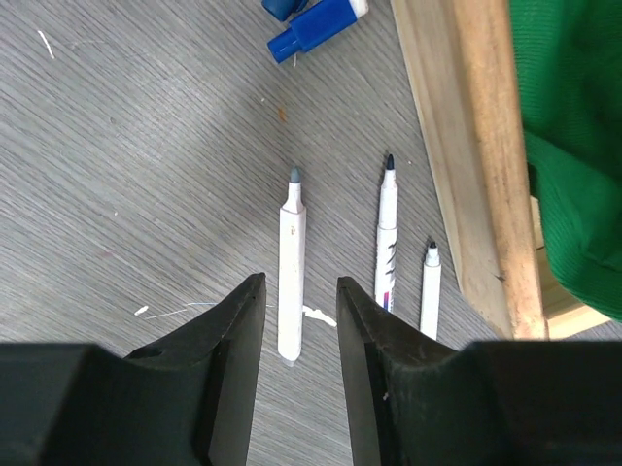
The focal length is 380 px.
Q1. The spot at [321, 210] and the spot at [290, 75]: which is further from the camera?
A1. spot at [321, 210]

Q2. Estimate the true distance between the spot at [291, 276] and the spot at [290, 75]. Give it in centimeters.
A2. 9.5

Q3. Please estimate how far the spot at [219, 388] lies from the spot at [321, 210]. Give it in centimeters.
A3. 12.9

